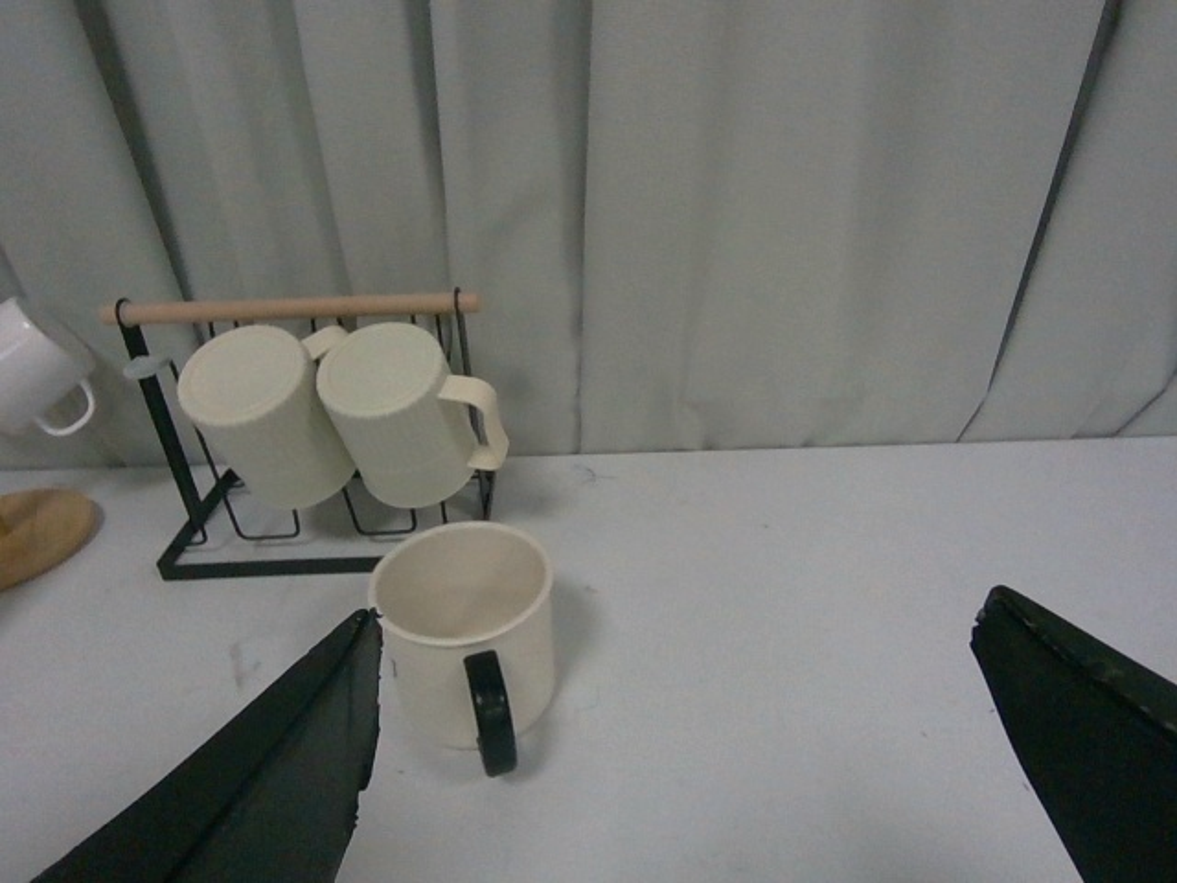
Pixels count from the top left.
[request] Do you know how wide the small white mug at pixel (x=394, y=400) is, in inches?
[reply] 3.3 in.
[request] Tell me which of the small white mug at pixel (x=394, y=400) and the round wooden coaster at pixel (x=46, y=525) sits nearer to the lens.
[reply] The small white mug.
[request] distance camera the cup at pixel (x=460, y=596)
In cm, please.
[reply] 43.9 cm.
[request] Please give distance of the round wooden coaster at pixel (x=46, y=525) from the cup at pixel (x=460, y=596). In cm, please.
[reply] 35.3 cm.
